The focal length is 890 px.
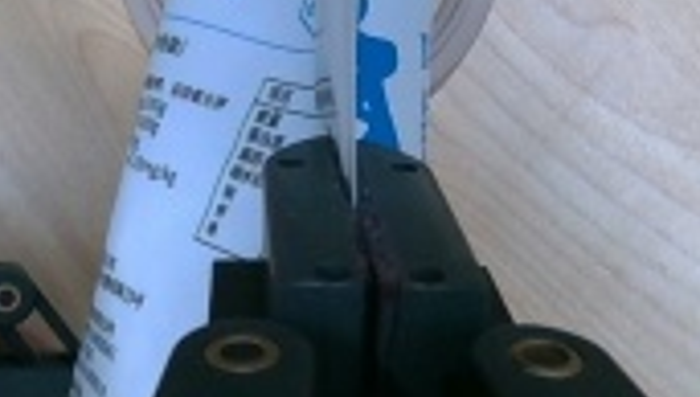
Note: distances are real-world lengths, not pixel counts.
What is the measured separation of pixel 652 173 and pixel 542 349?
0.213 meters

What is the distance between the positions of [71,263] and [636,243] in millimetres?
170

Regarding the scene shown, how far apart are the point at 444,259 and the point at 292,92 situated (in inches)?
2.42

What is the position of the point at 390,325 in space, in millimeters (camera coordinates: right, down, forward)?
(3, 12, 82)

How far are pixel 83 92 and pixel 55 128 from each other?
1.4cm

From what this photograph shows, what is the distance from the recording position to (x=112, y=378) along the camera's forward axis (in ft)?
0.496

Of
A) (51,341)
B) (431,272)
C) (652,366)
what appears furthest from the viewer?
(652,366)

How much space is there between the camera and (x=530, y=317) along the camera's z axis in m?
0.271

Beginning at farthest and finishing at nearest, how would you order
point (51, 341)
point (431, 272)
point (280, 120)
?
point (51, 341) → point (280, 120) → point (431, 272)

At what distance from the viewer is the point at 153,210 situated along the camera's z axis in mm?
146

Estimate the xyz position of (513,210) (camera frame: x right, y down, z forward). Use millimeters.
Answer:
(48, 4, 273)

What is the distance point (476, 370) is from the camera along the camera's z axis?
7.5cm

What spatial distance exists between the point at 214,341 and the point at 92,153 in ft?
0.670

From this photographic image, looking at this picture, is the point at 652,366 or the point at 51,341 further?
the point at 652,366

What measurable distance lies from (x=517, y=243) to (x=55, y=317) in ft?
0.495

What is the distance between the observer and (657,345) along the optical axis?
0.273 meters

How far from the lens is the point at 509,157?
0.901 ft

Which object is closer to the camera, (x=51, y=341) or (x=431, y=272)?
(x=431, y=272)

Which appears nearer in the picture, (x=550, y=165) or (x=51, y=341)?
(x=51, y=341)

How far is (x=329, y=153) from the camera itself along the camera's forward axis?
4.90 inches

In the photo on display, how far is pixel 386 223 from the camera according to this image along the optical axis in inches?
3.67

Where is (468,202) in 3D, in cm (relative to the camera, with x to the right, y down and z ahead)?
(3.5, 0.1, 27.3)

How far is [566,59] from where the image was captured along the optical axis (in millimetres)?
278
